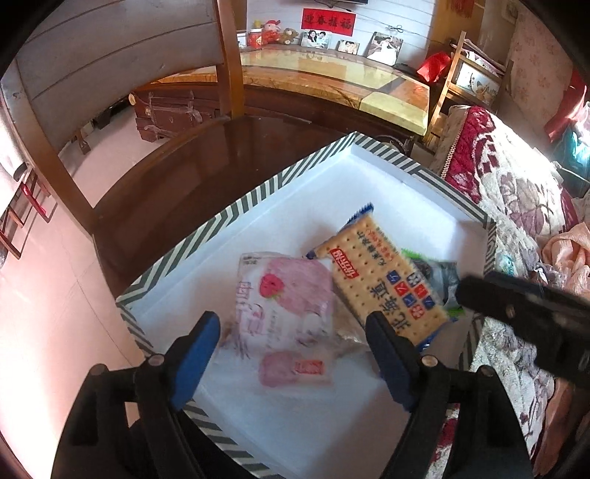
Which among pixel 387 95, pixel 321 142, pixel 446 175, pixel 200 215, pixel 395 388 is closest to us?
pixel 395 388

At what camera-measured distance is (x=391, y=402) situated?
12.9cm

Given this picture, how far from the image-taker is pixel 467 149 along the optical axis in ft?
1.100

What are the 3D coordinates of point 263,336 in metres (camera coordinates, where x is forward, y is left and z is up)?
(0.108, 0.014, -0.042)

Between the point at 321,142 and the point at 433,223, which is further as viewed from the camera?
the point at 321,142

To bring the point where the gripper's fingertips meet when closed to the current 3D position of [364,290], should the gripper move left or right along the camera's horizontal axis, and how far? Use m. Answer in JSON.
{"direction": "right", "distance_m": 0.052}

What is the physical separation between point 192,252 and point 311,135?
26.2 cm

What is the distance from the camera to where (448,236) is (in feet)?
0.716

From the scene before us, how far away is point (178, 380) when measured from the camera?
6.3 centimetres

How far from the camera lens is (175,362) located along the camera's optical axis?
6.8 cm

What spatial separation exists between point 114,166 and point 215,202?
1.272 m

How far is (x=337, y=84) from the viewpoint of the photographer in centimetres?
47.2

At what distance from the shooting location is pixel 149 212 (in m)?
0.223

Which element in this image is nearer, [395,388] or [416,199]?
[395,388]

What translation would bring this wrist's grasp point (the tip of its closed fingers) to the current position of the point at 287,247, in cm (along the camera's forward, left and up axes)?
(6.8, 0.3, 4.0)

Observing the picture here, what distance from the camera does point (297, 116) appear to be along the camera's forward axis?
0.556 m

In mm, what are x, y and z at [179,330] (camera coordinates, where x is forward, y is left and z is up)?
(150, 85, -59)

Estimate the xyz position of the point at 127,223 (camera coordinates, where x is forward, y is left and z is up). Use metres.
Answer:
(0.214, 0.193, 0.035)

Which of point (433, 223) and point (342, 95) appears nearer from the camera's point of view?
point (433, 223)

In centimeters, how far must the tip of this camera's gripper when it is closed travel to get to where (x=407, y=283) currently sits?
8.5

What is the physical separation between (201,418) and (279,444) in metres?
0.054

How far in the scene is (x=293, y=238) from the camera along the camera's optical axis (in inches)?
8.03

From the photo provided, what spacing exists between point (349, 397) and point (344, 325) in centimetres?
5.4

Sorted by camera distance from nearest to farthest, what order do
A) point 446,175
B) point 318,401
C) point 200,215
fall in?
point 318,401
point 200,215
point 446,175

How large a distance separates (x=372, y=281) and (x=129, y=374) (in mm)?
157

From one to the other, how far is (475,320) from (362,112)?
499 millimetres

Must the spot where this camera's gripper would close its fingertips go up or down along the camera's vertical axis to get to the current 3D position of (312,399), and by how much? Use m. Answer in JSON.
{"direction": "down", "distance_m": 0.065}
